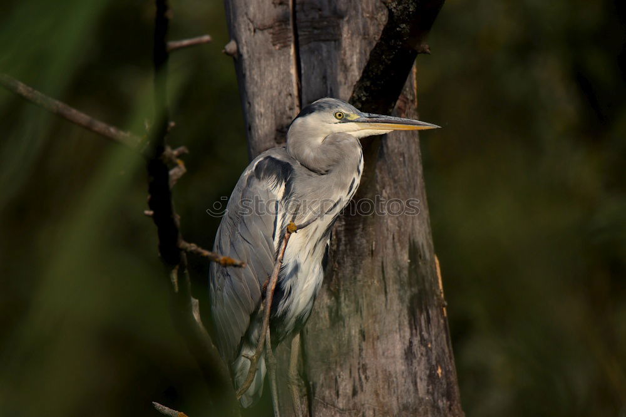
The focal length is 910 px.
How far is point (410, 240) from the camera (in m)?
1.378
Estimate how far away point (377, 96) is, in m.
1.236
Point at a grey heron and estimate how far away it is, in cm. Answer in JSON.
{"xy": [266, 220], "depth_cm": 141.1}
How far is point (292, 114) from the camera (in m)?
1.389
